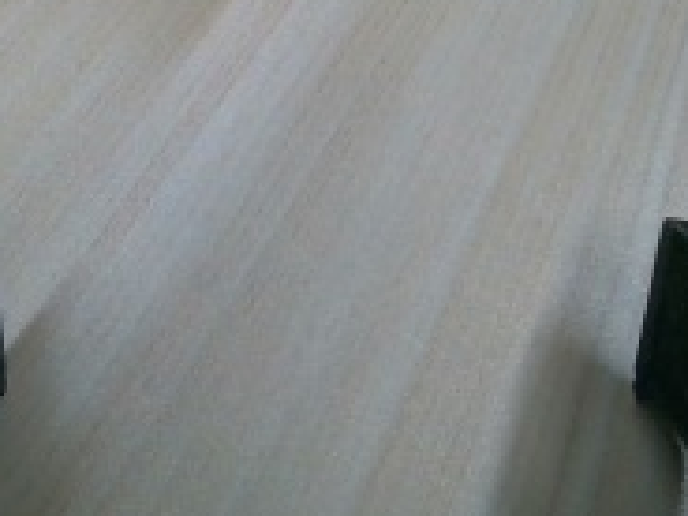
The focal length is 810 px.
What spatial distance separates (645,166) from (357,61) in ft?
0.148

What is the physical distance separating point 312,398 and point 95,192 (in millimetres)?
42

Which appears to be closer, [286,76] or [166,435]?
[166,435]

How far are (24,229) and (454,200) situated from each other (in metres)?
0.061

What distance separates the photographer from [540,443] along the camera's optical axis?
0.104m

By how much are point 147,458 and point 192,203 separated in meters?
0.035

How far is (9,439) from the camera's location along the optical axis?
0.317ft

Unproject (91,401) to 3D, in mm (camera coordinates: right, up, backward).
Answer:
(-32, -18, -100)

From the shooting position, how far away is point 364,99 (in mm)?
123

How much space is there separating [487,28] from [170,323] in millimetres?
70

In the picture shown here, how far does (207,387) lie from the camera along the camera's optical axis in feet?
0.335

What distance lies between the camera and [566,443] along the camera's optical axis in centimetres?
10.5

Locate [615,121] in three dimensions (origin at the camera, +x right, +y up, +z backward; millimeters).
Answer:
(40, 21, -126)

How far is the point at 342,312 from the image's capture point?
0.356 ft

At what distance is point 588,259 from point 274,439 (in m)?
0.050

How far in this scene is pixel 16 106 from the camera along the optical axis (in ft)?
0.380

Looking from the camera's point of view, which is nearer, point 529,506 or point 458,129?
point 529,506

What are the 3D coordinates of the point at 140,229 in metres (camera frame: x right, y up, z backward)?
(-0.028, 0.004, -0.110)

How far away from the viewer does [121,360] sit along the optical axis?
102 millimetres

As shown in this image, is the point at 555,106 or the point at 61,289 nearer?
the point at 61,289

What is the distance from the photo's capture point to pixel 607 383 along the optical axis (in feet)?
0.357
